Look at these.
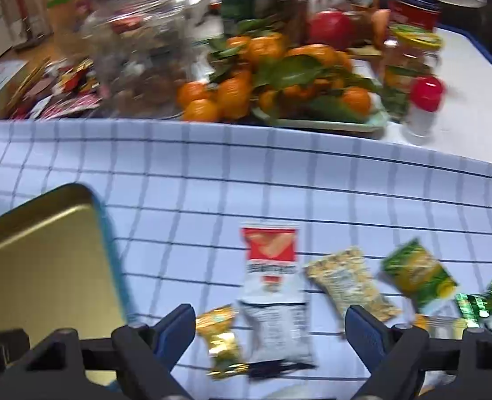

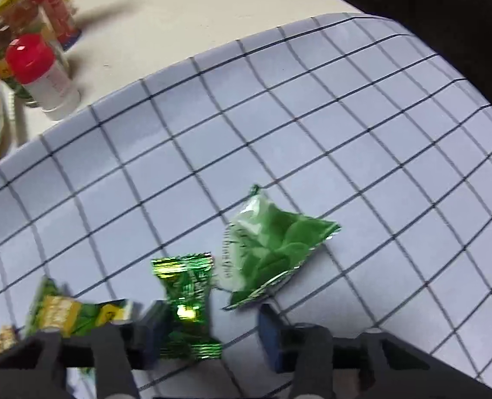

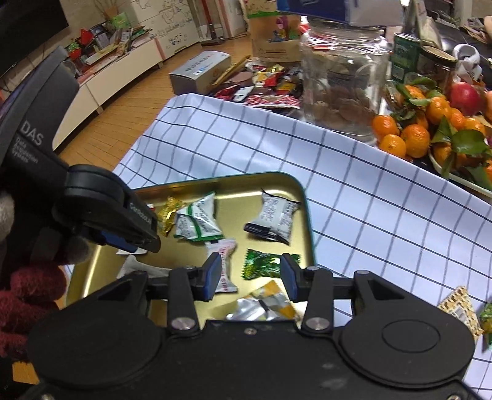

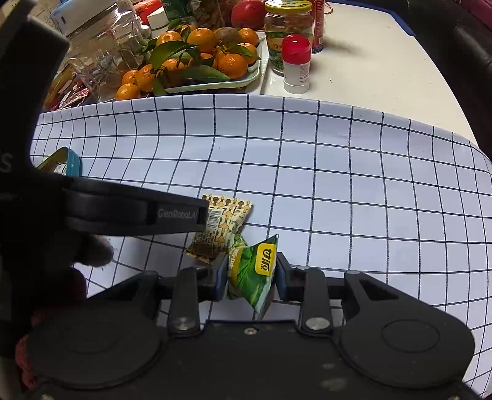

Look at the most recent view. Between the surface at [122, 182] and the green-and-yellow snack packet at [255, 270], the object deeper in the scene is the surface at [122, 182].
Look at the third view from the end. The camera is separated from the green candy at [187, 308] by 151 millimetres.
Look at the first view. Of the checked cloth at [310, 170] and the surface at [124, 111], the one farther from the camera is the surface at [124, 111].
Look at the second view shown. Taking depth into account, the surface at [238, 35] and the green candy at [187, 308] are 261 millimetres apart.
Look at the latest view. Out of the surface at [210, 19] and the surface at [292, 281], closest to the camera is the surface at [292, 281].
